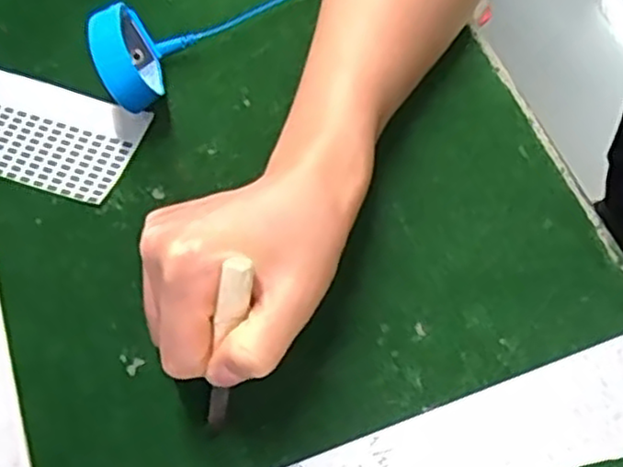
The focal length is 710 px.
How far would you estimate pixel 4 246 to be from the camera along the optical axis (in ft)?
1.217

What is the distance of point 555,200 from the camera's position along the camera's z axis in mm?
371

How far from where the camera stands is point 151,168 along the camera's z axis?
0.394 m

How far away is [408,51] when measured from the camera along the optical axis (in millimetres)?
379

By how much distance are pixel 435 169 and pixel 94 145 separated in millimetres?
188

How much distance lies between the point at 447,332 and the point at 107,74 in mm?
221

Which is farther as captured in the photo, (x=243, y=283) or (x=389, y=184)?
(x=389, y=184)

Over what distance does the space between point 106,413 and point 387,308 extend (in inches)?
5.55

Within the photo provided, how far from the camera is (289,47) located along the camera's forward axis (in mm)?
433

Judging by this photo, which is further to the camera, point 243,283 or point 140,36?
point 140,36

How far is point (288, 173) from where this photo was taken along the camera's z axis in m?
0.324

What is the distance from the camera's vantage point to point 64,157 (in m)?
0.400

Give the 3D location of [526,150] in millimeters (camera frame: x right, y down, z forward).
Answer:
(115, -43, 386)

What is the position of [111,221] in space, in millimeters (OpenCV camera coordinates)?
(-105, -5, 378)

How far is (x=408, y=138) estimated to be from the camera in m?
0.394

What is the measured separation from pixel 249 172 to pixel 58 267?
0.111m

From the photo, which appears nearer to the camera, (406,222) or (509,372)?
(509,372)

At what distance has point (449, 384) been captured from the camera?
0.322 m

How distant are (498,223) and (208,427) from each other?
0.177 metres

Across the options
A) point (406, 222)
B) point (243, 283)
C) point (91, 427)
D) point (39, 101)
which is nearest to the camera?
point (243, 283)

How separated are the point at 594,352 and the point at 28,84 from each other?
342mm

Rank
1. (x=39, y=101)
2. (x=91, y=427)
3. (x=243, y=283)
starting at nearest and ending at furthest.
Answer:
1. (x=243, y=283)
2. (x=91, y=427)
3. (x=39, y=101)

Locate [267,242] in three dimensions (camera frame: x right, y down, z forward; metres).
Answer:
(-0.018, 0.004, 0.289)
